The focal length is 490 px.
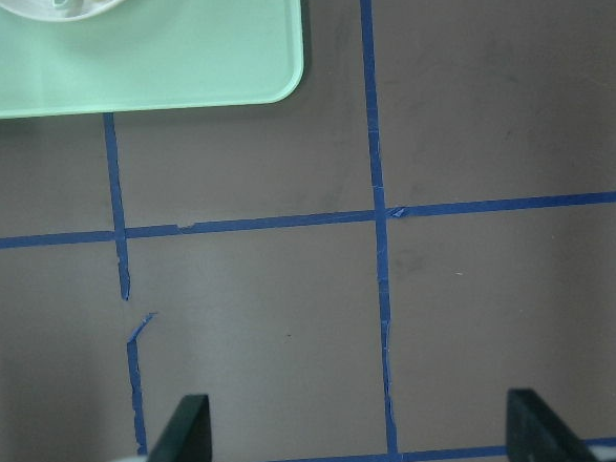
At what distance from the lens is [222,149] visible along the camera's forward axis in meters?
0.452

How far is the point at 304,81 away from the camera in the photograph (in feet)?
1.454

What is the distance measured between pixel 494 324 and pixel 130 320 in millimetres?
348

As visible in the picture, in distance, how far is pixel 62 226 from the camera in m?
0.463

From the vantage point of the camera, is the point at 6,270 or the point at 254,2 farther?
the point at 6,270

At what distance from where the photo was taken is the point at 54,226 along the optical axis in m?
0.463

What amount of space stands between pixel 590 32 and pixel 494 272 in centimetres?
23.4

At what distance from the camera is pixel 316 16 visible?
17.21 inches

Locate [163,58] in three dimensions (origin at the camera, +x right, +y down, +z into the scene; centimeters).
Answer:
(-13.1, -15.7, 44.3)

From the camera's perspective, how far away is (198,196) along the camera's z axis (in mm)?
457

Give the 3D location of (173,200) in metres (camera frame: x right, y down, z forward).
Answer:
(-0.125, -0.029, 0.458)

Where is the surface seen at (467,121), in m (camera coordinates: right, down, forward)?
(0.146, -0.101, 0.443)

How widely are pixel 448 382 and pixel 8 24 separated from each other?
1.731 ft

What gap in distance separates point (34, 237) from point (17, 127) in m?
0.103

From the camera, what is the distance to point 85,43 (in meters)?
0.443

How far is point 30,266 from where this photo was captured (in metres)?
0.468

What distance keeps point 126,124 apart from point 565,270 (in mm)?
432

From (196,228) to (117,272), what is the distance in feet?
0.287

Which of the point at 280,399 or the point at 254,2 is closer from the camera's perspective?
the point at 254,2

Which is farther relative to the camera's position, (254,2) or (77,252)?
(77,252)

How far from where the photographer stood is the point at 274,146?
45.0cm
